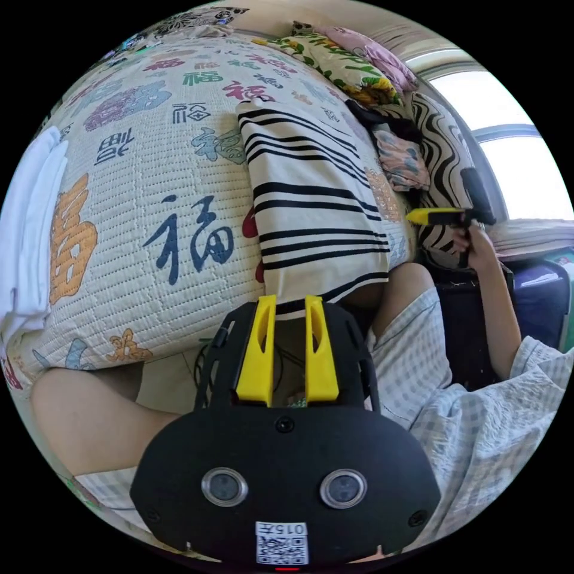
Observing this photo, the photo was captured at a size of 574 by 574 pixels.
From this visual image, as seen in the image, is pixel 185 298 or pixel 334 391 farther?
pixel 185 298

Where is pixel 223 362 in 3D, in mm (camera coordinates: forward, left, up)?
(72, 31, -33)

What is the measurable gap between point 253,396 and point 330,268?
0.615 ft

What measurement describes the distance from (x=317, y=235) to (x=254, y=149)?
0.14 metres

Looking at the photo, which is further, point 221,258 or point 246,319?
point 221,258

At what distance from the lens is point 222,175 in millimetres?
169

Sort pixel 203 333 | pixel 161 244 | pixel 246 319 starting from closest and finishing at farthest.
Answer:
pixel 246 319, pixel 161 244, pixel 203 333

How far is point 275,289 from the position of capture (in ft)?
0.61

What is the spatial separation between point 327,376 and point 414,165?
0.69 meters

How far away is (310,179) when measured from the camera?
0.654ft

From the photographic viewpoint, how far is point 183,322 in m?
0.15

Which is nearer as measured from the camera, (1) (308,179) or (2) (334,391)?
(2) (334,391)

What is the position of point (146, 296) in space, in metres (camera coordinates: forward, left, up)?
(0.129, 0.141, -0.003)

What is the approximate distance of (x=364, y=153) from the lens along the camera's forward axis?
35.6cm

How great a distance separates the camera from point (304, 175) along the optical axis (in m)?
0.19

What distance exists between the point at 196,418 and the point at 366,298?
0.51 metres

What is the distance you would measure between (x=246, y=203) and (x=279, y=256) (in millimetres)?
82

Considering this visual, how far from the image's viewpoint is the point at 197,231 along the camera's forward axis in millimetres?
156

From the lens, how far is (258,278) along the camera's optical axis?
0.625 feet

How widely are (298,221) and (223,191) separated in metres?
0.10

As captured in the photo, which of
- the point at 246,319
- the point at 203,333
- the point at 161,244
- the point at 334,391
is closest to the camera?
the point at 334,391

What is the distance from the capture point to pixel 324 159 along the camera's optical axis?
20.3 centimetres

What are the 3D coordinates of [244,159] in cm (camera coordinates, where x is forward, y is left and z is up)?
(18.2, 6.3, 18.3)
